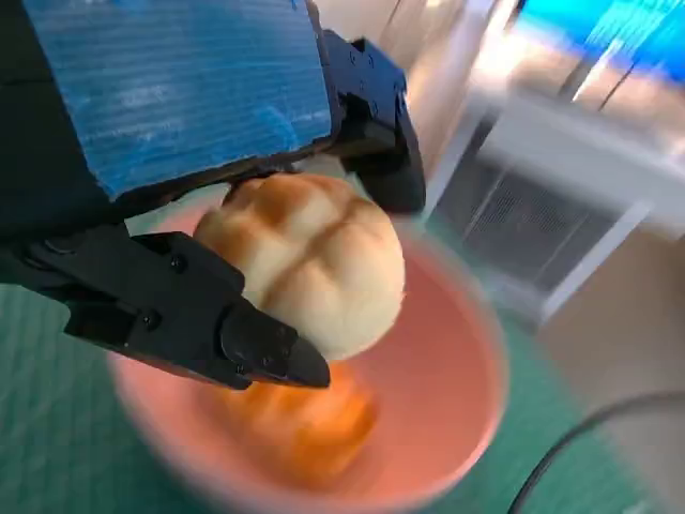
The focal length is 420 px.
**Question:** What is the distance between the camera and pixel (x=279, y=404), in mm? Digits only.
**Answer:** 200

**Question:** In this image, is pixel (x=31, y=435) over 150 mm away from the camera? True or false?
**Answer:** True

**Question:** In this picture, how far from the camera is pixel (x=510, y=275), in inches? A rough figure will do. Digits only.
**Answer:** 47

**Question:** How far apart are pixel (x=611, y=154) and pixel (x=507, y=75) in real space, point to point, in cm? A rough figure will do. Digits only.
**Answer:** 27

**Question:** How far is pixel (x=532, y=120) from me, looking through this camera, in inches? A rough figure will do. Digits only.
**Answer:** 34

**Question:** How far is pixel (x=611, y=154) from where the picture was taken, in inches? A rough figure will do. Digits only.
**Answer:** 33

